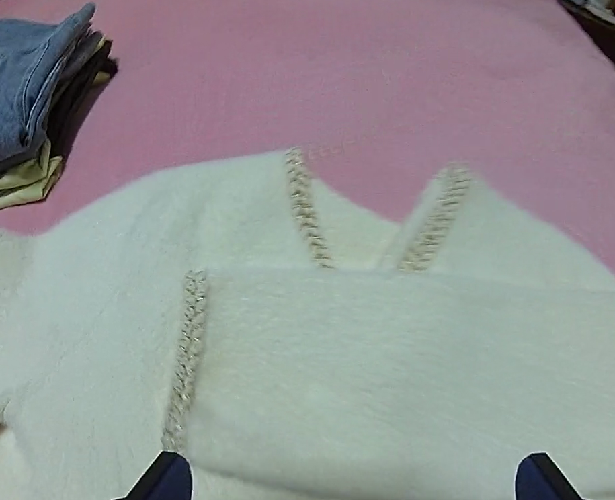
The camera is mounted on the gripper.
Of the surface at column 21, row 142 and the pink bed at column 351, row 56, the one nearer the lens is the surface at column 21, row 142.
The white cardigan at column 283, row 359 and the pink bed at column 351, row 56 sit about 43 cm from each other.
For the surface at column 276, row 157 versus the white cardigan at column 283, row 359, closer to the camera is the white cardigan at column 283, row 359.
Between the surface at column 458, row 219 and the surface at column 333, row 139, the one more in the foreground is the surface at column 458, row 219.
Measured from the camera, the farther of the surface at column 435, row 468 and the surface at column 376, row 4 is the surface at column 376, row 4.
